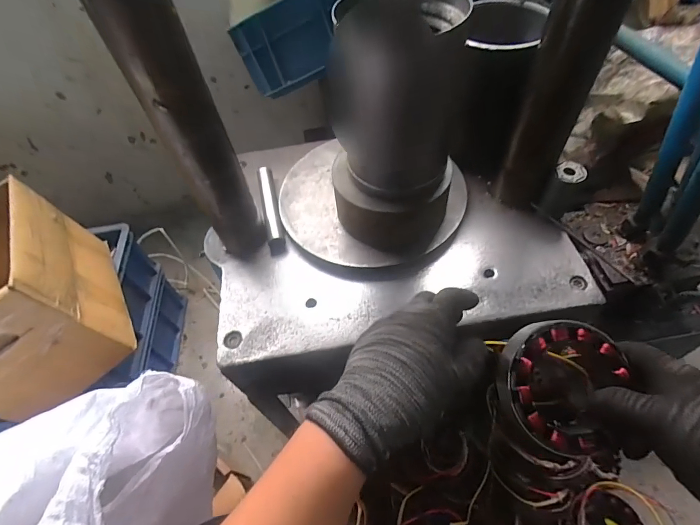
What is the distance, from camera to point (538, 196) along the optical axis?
1.613 feet

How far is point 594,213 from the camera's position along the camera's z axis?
2.050 feet

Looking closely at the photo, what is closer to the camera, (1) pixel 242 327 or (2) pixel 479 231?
(1) pixel 242 327

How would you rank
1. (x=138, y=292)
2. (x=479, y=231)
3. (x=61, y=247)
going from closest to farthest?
(x=479, y=231), (x=61, y=247), (x=138, y=292)

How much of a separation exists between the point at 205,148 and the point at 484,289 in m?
0.357

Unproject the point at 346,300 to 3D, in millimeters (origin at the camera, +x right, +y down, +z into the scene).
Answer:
(-4, 47, 466)

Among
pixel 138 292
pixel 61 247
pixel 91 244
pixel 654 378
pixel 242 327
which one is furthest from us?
pixel 138 292

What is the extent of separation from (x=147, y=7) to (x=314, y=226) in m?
0.286

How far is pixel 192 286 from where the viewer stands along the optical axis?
1035 millimetres

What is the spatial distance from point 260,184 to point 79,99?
657 millimetres

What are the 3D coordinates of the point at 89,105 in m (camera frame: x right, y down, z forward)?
(-0.634, -0.381, 0.911)

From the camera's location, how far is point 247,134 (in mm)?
1025

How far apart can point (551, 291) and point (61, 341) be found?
0.650 m

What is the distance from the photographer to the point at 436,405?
0.256 metres

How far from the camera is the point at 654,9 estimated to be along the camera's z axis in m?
0.686

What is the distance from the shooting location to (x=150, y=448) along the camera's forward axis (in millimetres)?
448

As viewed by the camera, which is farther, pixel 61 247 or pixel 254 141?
pixel 254 141

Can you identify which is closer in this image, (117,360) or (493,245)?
(493,245)

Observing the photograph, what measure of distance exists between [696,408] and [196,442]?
459 millimetres

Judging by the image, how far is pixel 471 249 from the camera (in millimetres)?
492

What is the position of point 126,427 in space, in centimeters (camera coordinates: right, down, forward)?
(-25.0, 18.4, 41.9)

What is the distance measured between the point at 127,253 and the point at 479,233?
0.691m

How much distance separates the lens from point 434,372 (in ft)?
0.863
